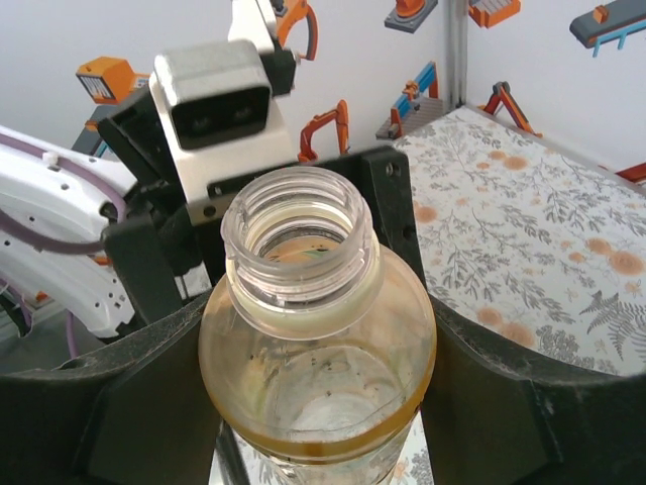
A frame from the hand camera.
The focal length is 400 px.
Input: What distance separates point column 212, row 112 from the camera, in cm?
Output: 15.8
Input: What's the camera depth reading for point column 242, row 26, in cm?
Output: 16.9
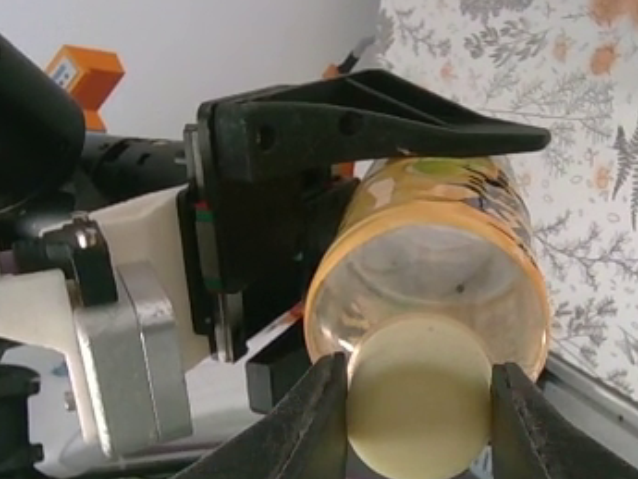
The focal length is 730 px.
Input: What distance separates point column 609, row 52 from the camera, in cm?
Output: 47.7
Input: What's the camera depth reading for point column 372, row 267, in cm?
Output: 17.4
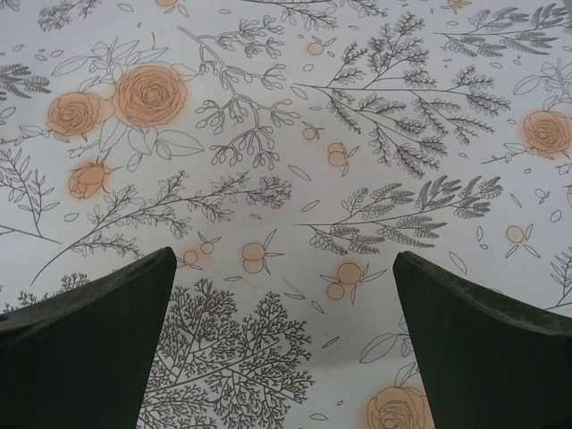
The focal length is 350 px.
Input: What distance separates point column 411, row 233 from the camera, in cm?
Output: 17.8
Input: What's the camera depth reading for point column 168, row 131, in cm?
Output: 18.6
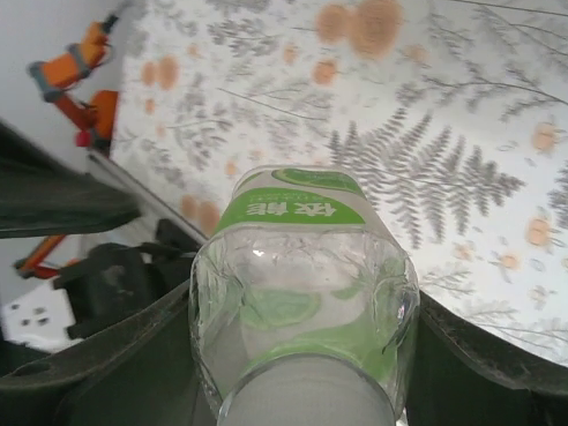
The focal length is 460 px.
Input: What distance separates point column 418, row 409 from the camera, in cm?
Output: 11.0
Input: What's the camera depth reading for point column 79, row 253, in cm?
Output: 75.8
